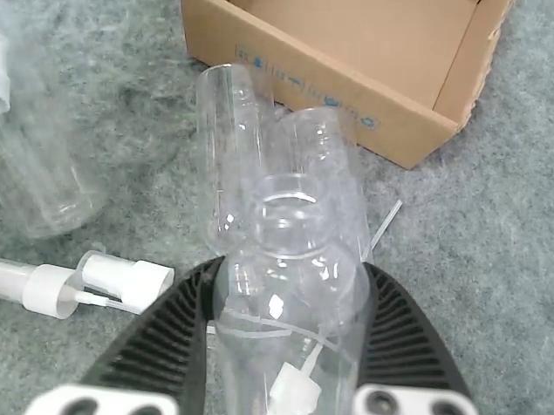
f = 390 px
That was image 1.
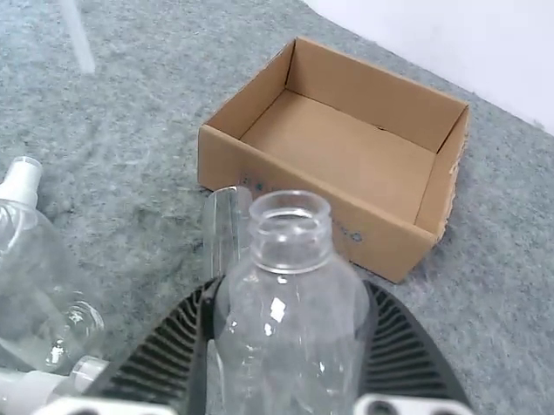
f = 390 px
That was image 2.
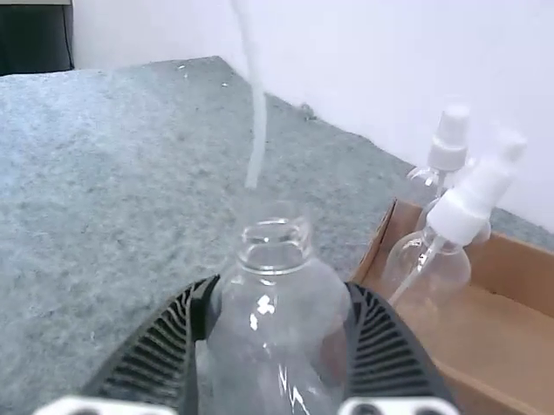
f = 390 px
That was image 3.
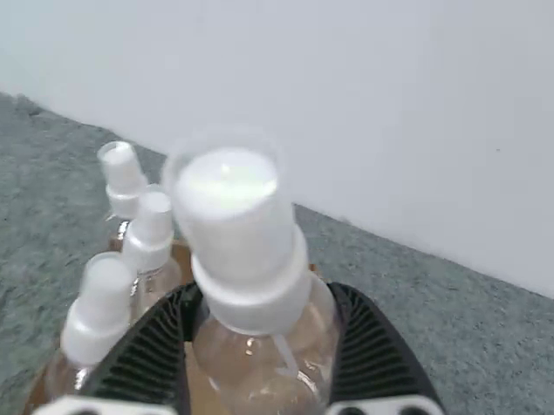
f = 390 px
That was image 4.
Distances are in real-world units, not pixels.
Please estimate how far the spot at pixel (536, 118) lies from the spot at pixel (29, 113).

0.504 meters

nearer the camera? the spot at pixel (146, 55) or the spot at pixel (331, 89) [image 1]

the spot at pixel (331, 89)

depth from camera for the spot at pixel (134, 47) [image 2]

0.342 meters

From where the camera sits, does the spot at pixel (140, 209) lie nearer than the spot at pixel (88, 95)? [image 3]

yes

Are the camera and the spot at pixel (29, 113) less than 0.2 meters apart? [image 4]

no

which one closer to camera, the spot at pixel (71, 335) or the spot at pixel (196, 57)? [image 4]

the spot at pixel (71, 335)

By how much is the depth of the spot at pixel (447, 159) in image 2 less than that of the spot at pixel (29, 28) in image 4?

0.150 meters

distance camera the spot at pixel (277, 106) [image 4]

0.394 meters

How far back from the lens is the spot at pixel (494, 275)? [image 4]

0.423 meters

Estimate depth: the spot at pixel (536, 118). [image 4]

0.328 meters

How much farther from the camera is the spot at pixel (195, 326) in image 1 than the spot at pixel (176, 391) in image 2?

0.022 meters

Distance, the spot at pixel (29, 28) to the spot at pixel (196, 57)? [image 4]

0.195 meters

